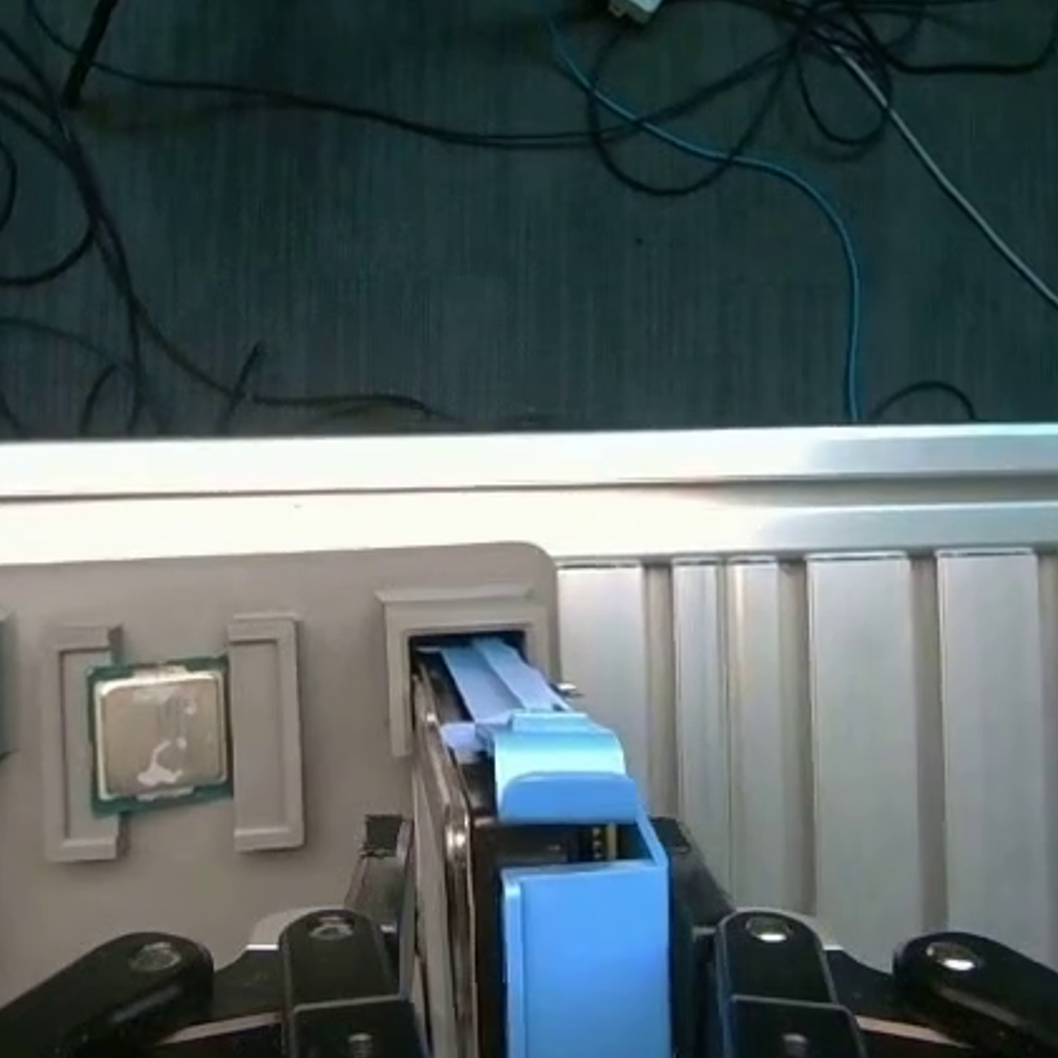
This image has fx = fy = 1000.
Q1. Compared with the disk, is the processor chip on the right or the left in the picture?
A1. left

Q2. If someone dragged the disk to the grey holder plate at pixel (177, 596), would that drag bring the object closer to the camera or farther from it?
A2. farther

Q3. Is the processor chip small enough across to fit between gripper fingers set to 7 centimeters? Reply YES or NO.
A3. YES

